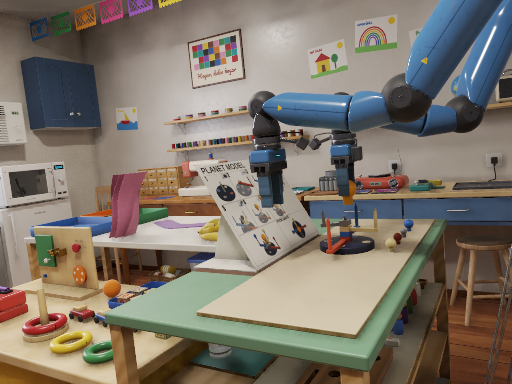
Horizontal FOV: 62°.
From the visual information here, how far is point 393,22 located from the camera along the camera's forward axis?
2765mm

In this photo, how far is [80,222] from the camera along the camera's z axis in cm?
207.8

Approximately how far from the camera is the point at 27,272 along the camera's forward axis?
120.52 inches

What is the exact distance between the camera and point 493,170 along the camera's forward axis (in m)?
2.596

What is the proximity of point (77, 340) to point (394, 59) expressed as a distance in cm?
252.1

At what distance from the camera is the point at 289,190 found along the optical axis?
4.537ft

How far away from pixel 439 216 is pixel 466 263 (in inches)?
26.12

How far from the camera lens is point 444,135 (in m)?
2.705

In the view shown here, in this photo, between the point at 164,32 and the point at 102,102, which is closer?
the point at 164,32

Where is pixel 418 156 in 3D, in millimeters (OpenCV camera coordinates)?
(1078, -235, 2800)

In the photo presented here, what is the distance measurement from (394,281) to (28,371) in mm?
914

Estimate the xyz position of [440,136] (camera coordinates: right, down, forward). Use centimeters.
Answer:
(118.8, -35.7, 271.8)

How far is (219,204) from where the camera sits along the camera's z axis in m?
1.048

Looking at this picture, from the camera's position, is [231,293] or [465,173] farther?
[465,173]

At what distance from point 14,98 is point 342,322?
3.837 meters

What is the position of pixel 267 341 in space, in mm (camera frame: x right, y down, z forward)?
(18, 232, 654)

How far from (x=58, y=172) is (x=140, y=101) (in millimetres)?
1071

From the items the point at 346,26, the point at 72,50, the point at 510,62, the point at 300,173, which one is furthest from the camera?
the point at 72,50

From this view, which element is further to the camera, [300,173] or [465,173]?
[300,173]

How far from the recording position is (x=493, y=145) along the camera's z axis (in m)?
2.578

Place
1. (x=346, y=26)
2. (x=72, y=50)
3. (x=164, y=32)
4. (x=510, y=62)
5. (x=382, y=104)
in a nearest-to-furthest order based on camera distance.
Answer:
(x=382, y=104), (x=510, y=62), (x=346, y=26), (x=164, y=32), (x=72, y=50)

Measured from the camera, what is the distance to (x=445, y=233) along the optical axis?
278.1 centimetres

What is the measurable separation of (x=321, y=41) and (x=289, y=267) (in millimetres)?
2410
